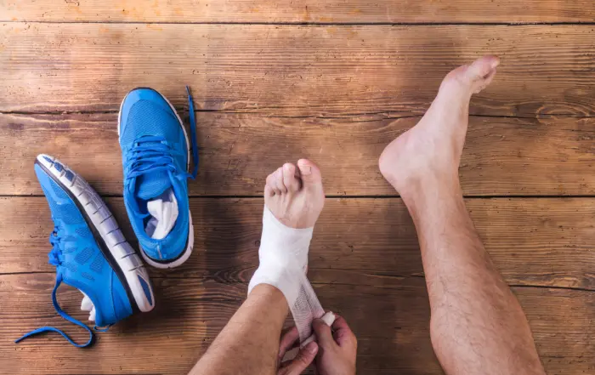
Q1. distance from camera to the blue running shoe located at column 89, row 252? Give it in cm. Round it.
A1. 76 centimetres.

